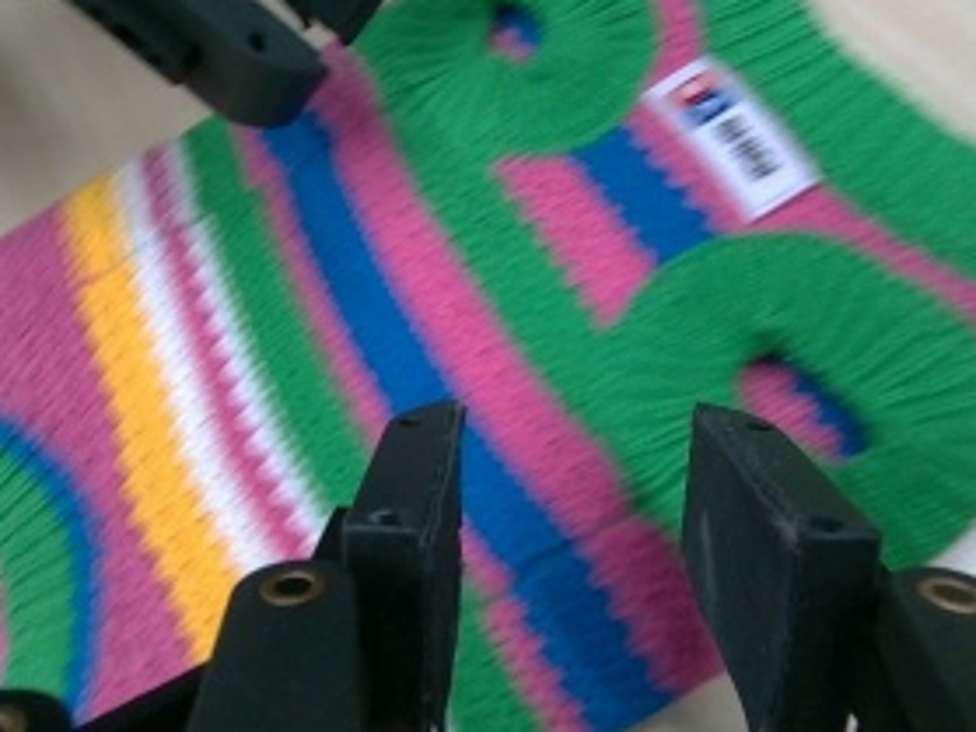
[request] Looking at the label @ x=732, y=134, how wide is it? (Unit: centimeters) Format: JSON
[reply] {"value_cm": 1.7}
